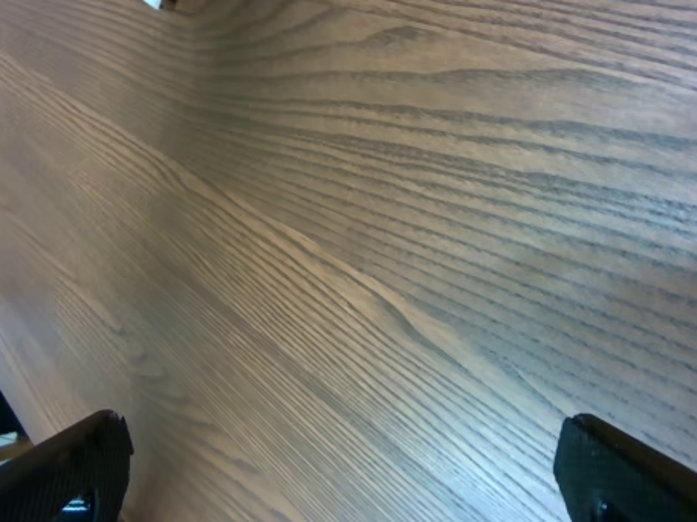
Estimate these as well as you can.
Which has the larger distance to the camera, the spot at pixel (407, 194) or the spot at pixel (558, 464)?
The spot at pixel (407, 194)
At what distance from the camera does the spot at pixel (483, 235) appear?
Roughly 216 mm
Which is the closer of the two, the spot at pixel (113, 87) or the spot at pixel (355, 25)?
The spot at pixel (355, 25)
